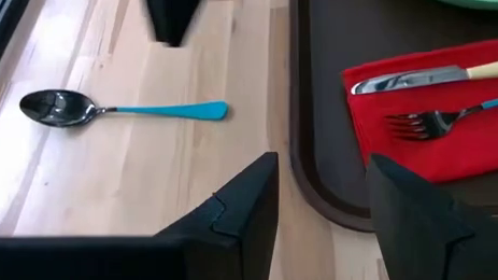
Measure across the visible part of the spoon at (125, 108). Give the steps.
Actual span ≈ 19.6 cm
Edge pixels: (20, 108), (227, 108)
Span in pixels = 227 - 20 = 207 px
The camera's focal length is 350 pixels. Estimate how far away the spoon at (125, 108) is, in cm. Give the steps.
Distance = focal length · actual span / span in pixels = 350 · 19.6 / 207 = 33.1 cm
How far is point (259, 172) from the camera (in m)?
0.089
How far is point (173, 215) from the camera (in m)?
0.290
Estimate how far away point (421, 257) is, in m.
0.070
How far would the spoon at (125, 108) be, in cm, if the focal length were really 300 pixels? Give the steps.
Distance = focal length · actual span / span in pixels = 300 · 19.6 / 207 = 28.4 cm
